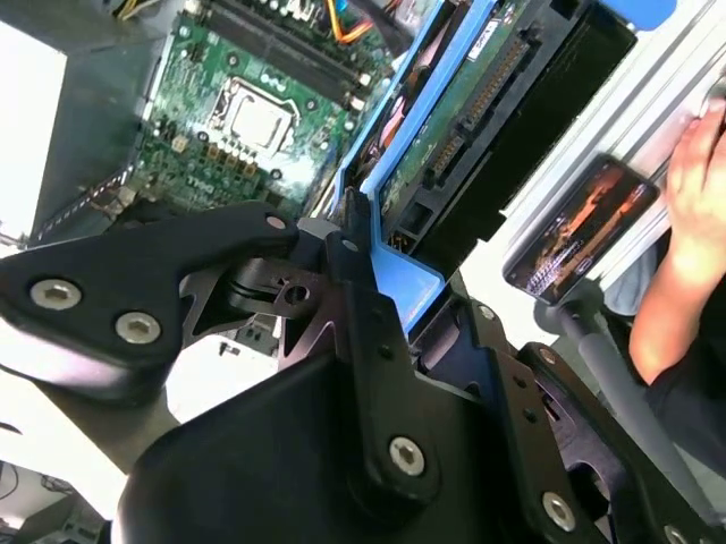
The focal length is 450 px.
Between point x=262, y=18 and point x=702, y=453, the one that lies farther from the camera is point x=702, y=453.
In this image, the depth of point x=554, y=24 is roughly 10.7 centimeters.
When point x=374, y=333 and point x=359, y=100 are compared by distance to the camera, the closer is point x=374, y=333.
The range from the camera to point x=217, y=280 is 10.1 centimeters.
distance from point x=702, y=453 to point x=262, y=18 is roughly 68.3 centimeters
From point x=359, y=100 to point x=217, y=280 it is 31.9 centimeters.
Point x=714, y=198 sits 40.9 centimeters from the camera.
